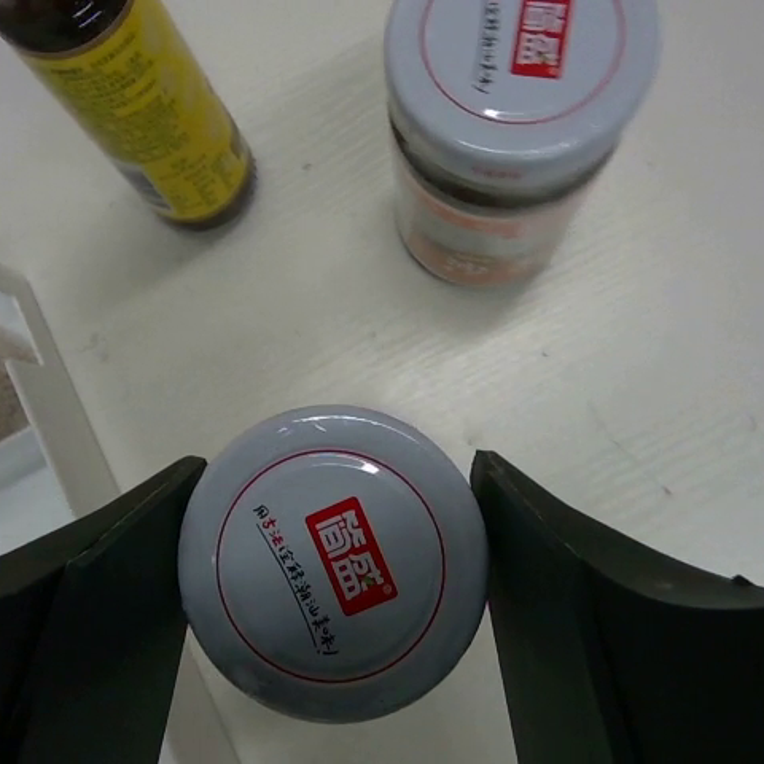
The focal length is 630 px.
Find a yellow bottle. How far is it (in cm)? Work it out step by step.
Pixel: (142, 112)
Endpoints: (82, 126), (181, 39)
Apparent size = √((181 − 82)² + (126 − 39)²) = 132 px
Real size ≈ 3.6 cm
Distance from the camera = focal length × real size / apparent size = 630 × 3.6 / 132 = 17.2 cm
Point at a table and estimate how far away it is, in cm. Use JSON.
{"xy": [677, 414], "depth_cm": 21.5}
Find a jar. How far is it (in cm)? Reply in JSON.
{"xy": [336, 561], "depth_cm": 10.9}
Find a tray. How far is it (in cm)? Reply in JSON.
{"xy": [53, 390], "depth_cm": 21.8}
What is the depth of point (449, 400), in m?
0.223
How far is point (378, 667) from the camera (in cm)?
10.7
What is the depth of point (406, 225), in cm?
20.8
